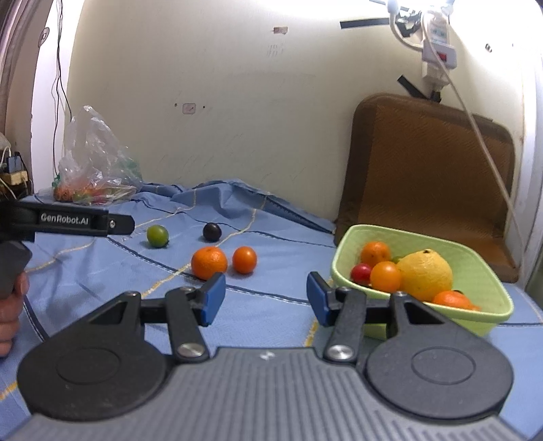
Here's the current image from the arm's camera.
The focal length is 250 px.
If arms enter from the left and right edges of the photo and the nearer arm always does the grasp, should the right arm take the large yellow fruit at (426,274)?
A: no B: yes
B
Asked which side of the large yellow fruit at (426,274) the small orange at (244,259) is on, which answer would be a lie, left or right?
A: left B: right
B
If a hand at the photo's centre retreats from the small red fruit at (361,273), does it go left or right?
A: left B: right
A
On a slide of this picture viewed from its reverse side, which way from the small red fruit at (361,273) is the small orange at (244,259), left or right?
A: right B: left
A
